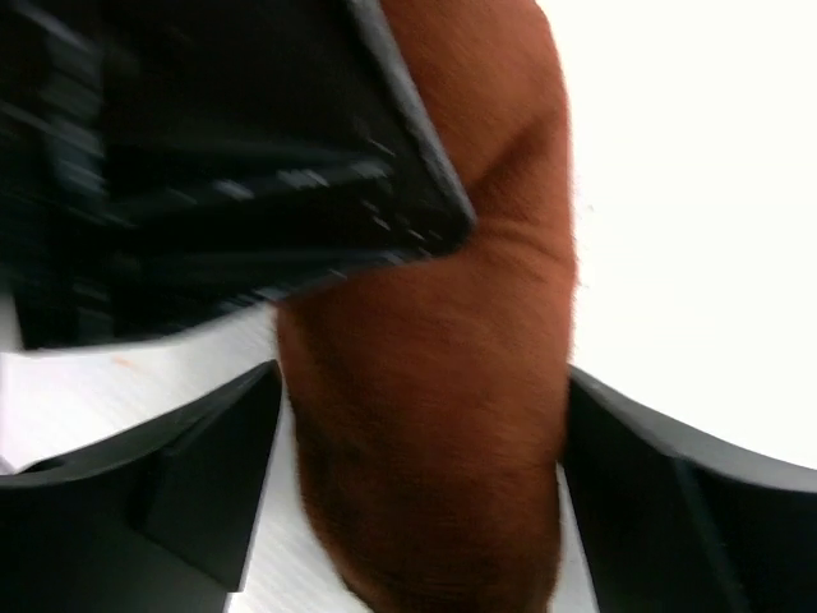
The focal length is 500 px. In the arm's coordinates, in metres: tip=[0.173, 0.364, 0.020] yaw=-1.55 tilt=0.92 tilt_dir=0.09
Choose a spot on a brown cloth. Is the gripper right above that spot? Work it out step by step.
Brown cloth: at (427, 369)
Spot straight below the gripper: (414, 374)
Offset right in the image ≈ 0.007 m
Offset up in the image ≈ 0.005 m
Image right, in the arm's axes = (cos(yaw), sin(yaw)) = (cos(-1.55), sin(-1.55)) = (0.021, -1.000)
Image up, in the arm's axes = (-sin(yaw), cos(yaw)) = (1.000, 0.021)
Move = offset right × image right + offset up × image up = 0.007 × (0.021, -1.000) + 0.005 × (1.000, 0.021) = (0.005, -0.007) m
New position = tip + move = (0.173, 0.364) + (0.005, -0.007) = (0.178, 0.357) m
Distance to move = √(0.005² + (-0.007)²) = 0.009 m
Lined up (within 0.02 m)? 0.009 < 0.02, so yes
